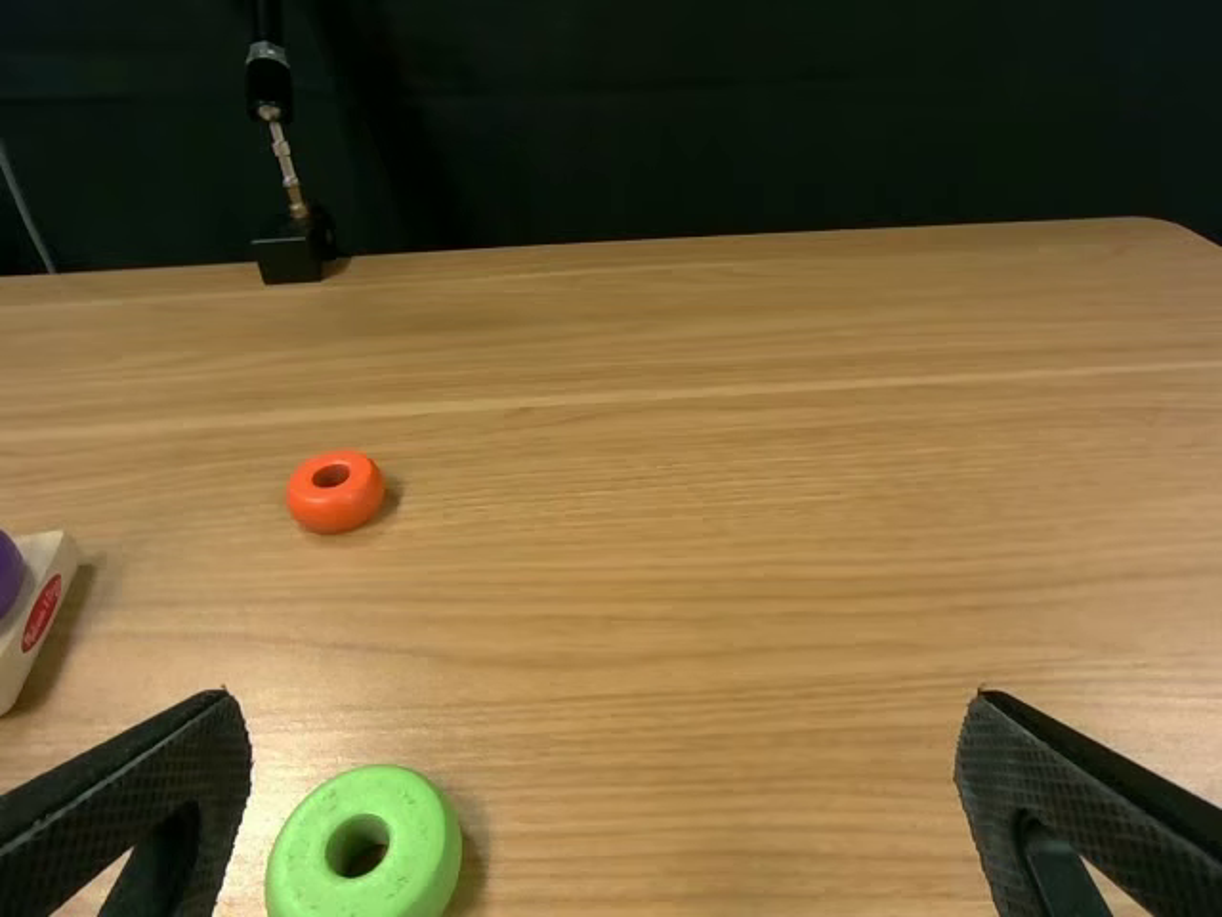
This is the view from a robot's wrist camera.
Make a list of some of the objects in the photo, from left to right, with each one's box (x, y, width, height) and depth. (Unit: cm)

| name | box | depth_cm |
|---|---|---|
| white toy base | [0, 531, 78, 183] | 30.4 |
| green ring | [265, 766, 197, 151] | 21.2 |
| orange ring | [286, 449, 100, 84] | 32.9 |

